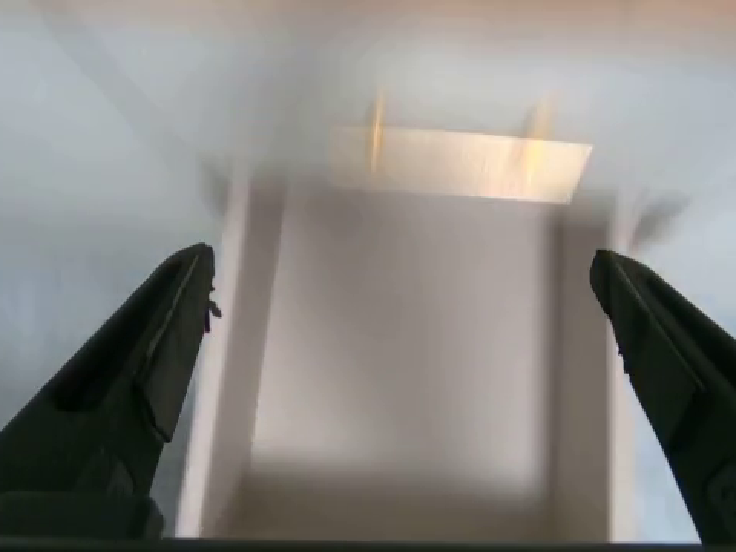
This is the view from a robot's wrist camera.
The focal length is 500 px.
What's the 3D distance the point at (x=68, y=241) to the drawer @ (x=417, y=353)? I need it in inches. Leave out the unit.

20

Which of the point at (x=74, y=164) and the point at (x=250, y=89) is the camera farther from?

point at (x=74, y=164)

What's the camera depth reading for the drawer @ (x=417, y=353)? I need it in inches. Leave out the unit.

22

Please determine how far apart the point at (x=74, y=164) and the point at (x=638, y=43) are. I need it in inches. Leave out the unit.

16

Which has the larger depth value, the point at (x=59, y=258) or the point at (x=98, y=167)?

point at (x=59, y=258)

